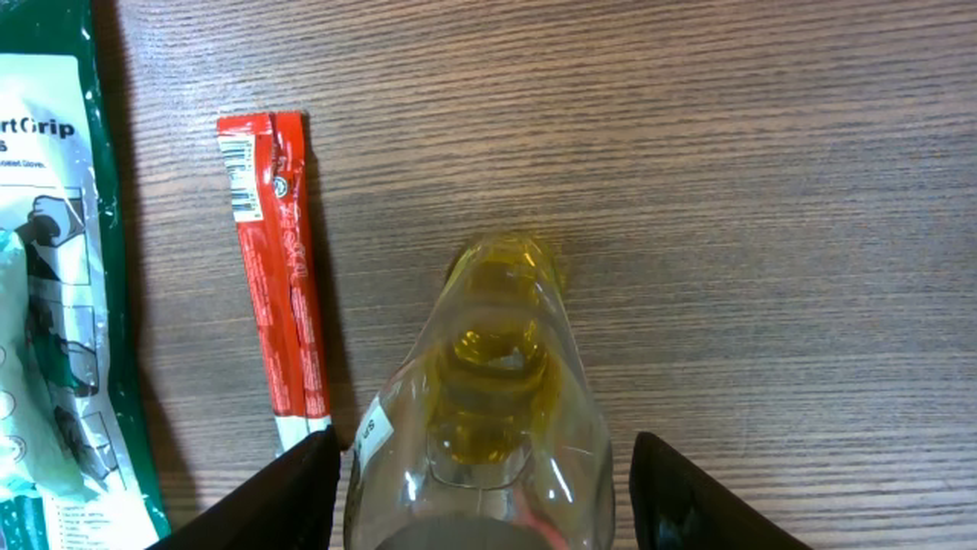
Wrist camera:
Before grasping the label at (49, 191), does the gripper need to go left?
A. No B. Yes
B. Yes
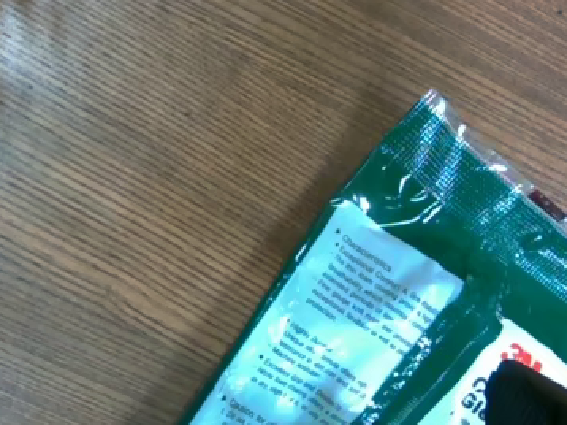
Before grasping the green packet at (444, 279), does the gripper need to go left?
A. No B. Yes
A. No
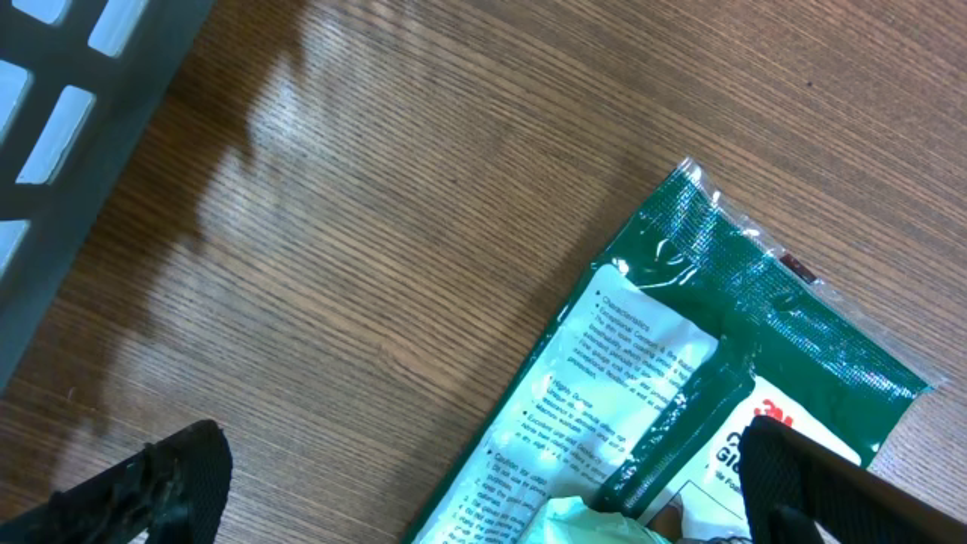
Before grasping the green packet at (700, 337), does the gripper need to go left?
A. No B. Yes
A. No
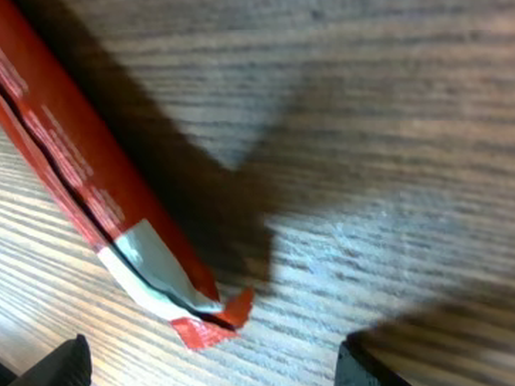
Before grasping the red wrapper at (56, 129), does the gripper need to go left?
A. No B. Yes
B. Yes
